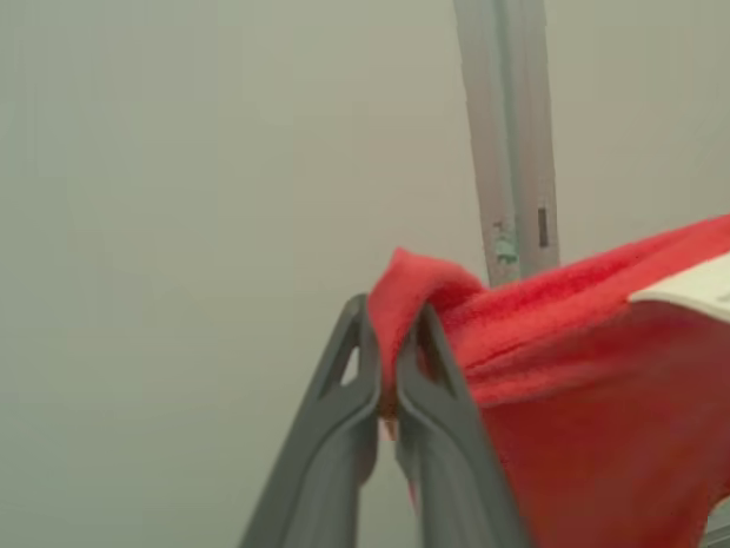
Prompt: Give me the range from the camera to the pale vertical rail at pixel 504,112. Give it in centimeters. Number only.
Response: 44.3

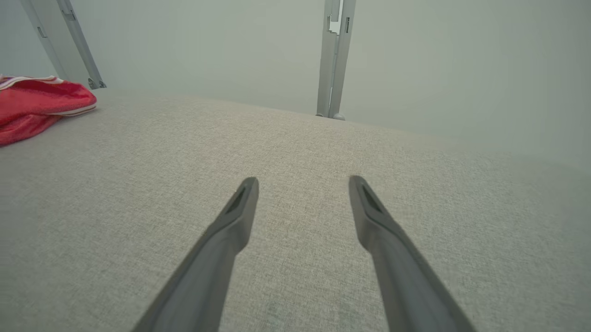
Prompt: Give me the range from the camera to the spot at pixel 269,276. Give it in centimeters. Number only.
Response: 17.3

